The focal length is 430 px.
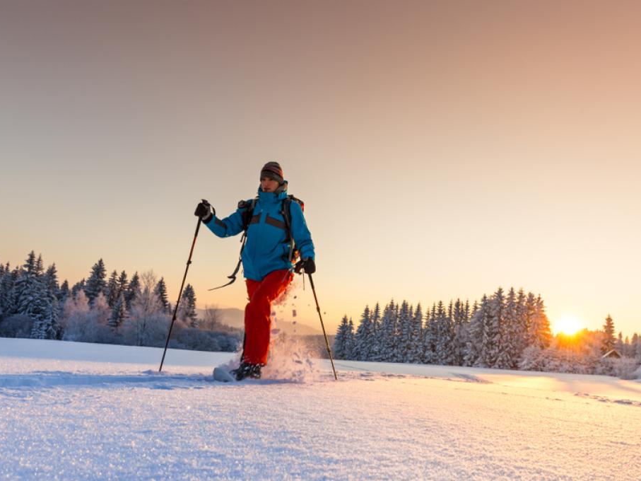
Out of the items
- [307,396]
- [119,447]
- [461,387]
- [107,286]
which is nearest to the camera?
[119,447]

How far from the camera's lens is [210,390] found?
2188mm

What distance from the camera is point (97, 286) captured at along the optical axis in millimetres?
64559

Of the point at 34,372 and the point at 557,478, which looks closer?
the point at 557,478

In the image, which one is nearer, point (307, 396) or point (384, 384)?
point (307, 396)

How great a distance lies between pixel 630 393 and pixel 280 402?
14.2ft

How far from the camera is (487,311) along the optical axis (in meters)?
48.4

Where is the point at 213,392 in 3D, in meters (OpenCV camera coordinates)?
(-0.53, 0.76, 2.14)

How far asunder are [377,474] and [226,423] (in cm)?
59

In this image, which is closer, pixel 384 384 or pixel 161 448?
pixel 161 448

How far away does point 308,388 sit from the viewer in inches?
104

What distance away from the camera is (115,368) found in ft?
10.3

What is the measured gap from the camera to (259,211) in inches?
169

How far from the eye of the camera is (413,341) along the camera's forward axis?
5641cm

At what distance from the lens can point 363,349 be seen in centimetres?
5994

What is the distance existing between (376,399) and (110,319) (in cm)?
6212

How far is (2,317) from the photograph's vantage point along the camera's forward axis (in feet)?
173

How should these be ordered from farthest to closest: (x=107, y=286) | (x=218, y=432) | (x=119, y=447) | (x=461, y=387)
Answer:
1. (x=107, y=286)
2. (x=461, y=387)
3. (x=218, y=432)
4. (x=119, y=447)

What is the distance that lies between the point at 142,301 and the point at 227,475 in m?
63.5

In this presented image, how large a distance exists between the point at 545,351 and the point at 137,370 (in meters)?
46.2

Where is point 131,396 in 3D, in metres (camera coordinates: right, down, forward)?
(-0.78, 0.65, 1.77)

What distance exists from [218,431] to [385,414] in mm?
780

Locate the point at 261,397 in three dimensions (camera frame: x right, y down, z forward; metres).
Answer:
(-0.28, 0.75, 2.05)
